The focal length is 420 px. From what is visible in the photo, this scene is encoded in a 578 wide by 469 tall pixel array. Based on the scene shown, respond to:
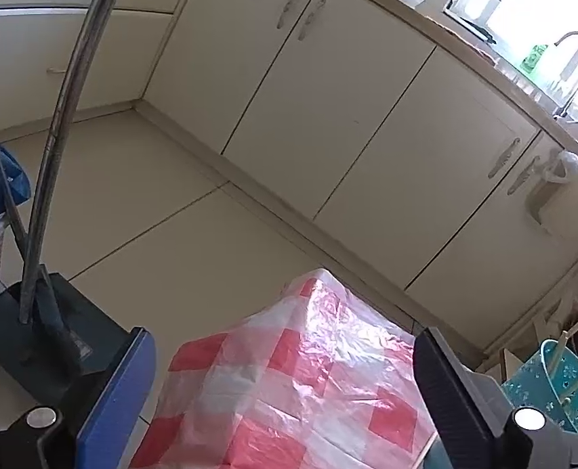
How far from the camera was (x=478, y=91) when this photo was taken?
1.000 meters

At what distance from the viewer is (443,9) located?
138.5 cm

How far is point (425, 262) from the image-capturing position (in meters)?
1.246

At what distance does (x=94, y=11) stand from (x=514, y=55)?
5.425 ft

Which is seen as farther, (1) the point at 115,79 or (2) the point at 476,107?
(1) the point at 115,79

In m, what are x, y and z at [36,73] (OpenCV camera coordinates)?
(-0.629, -0.399, 0.846)

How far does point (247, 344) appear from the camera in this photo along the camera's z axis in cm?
37.1

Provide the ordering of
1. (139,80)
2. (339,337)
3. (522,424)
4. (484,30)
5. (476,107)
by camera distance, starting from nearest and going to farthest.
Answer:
(522,424) → (339,337) → (476,107) → (139,80) → (484,30)

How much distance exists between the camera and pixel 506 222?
1104 millimetres

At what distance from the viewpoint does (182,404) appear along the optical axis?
1.081ft

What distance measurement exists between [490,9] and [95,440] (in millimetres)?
1807

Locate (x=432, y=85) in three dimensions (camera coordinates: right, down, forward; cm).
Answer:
(39.3, -40.4, 104.1)

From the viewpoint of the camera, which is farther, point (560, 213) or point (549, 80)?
point (549, 80)

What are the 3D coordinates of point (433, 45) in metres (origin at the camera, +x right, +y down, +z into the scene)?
(0.392, -0.507, 0.997)

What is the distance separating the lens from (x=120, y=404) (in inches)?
3.40

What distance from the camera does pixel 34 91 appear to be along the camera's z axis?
0.879m

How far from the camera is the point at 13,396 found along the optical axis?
0.543 m

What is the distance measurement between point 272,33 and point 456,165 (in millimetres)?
655

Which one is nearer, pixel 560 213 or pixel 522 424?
pixel 522 424

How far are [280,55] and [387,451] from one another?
43.11 inches

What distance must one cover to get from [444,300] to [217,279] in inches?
28.79

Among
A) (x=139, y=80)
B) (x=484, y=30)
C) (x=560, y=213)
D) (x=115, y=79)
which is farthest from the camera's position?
(x=484, y=30)

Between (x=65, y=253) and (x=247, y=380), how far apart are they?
2.246 ft
